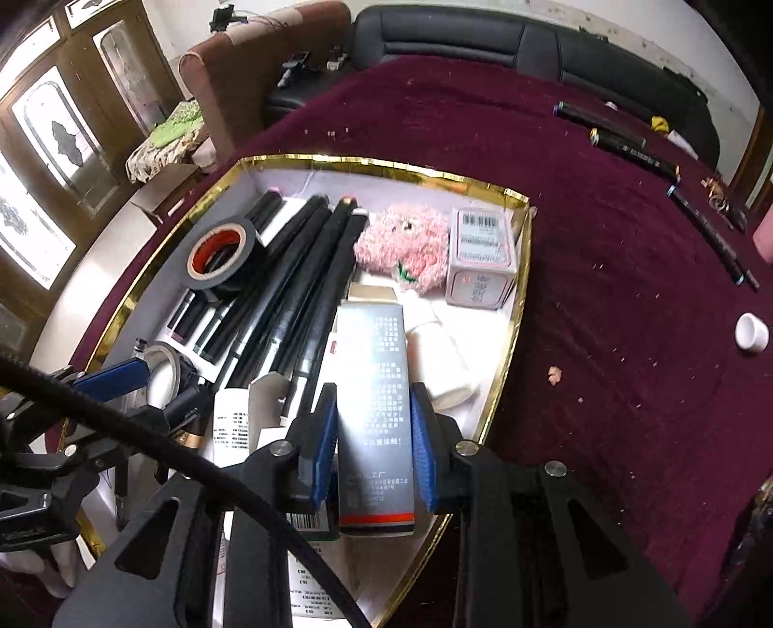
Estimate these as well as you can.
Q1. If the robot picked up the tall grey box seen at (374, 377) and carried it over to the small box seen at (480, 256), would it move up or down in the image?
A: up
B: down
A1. A

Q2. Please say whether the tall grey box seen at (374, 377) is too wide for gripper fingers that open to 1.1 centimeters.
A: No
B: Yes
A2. B

